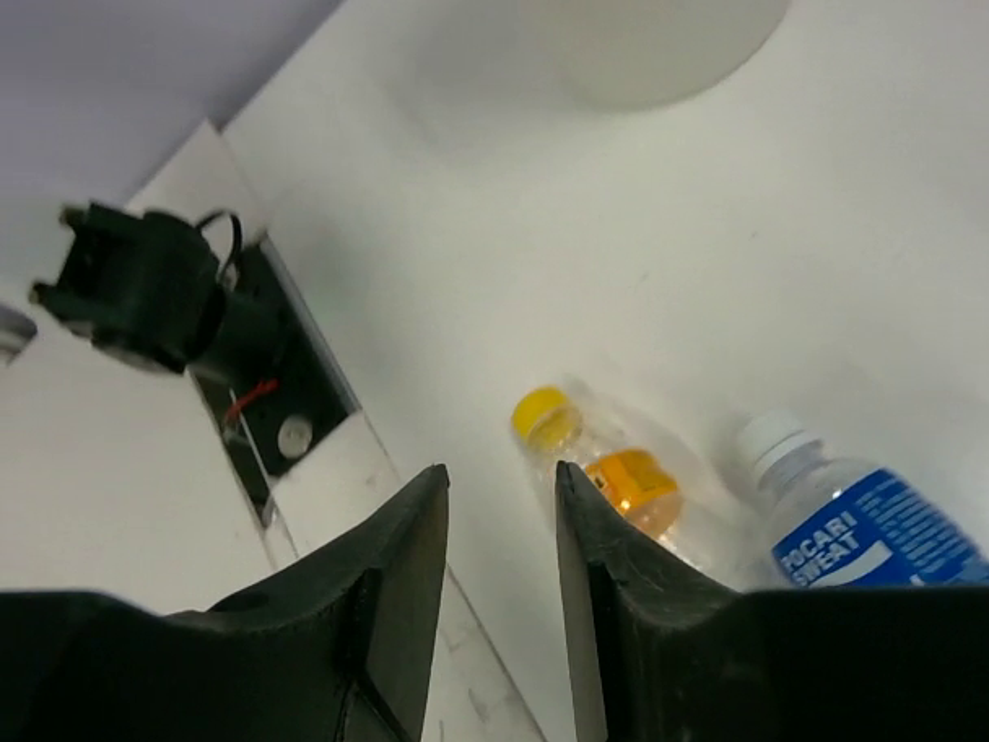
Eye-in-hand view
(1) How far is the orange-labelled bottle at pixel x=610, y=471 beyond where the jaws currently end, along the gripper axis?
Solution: 74 millimeters
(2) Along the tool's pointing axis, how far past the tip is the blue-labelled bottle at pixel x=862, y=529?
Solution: 26 millimeters
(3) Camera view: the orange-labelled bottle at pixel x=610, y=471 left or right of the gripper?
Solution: Right
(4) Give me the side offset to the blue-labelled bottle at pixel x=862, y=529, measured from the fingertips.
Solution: Right by 124 millimeters
